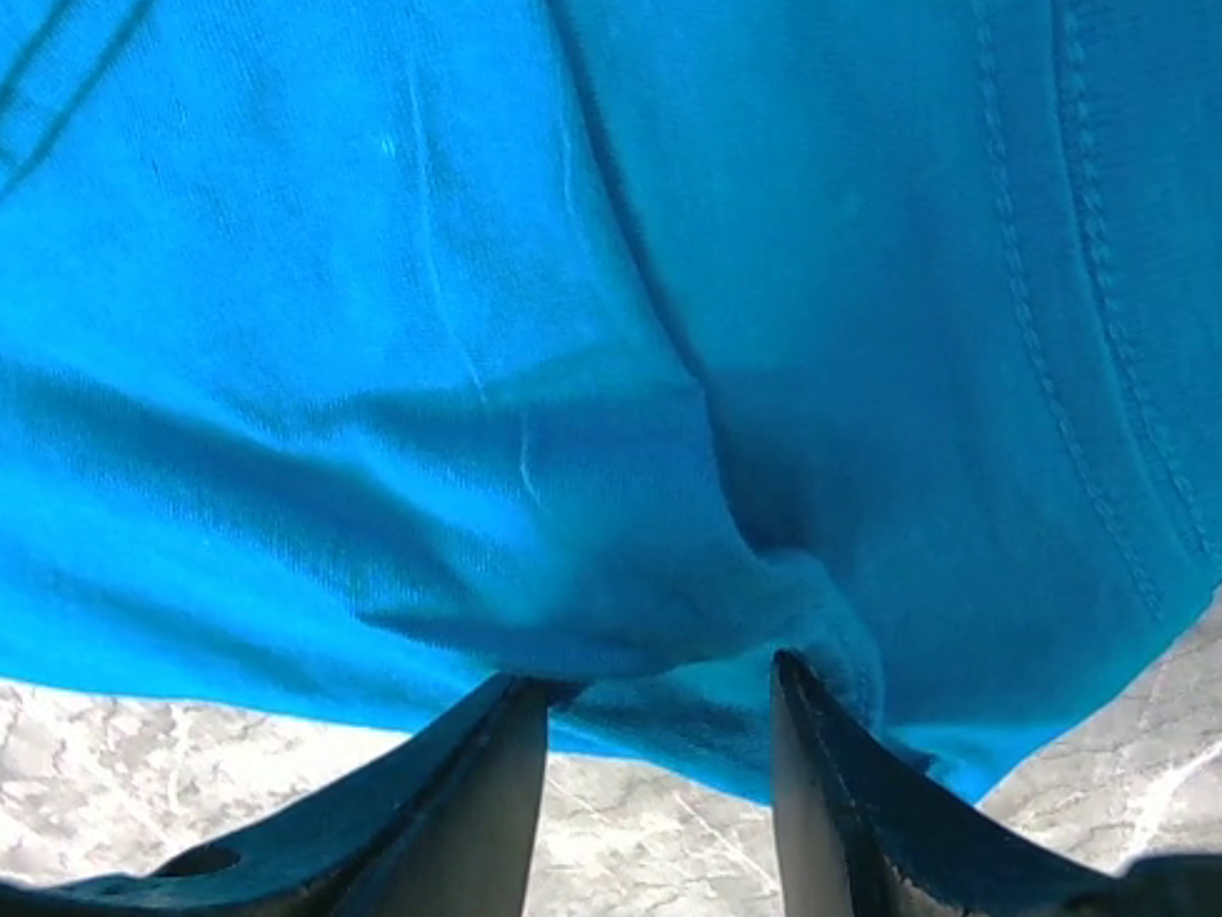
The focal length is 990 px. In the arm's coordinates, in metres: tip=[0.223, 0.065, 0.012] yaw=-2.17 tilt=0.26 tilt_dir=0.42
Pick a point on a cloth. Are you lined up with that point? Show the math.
Cloth: at (366, 341)
Where the gripper would land: (659, 669)
Gap right in the picture: about -0.038 m
Gap up in the picture: about 0.052 m
Picture right, in the arm's axes = (cos(yaw), sin(yaw)) = (cos(-2.17), sin(-2.17)) = (-0.564, -0.826)
Picture up, in the arm's axes = (-sin(yaw), cos(yaw)) = (0.826, -0.564)
Move = gap right * picture right + gap up * picture up = -0.038 * (-0.564, -0.826) + 0.052 * (0.826, -0.564) = (0.064, 0.002) m
Goal = tip + move = (0.223, 0.065) + (0.064, 0.002) = (0.287, 0.067) m
Length of the move = sqrt(0.064^2 + 0.002^2) = 0.064 m
Lined up (within 0.02 m)? 0.064 >= 0.02, so no
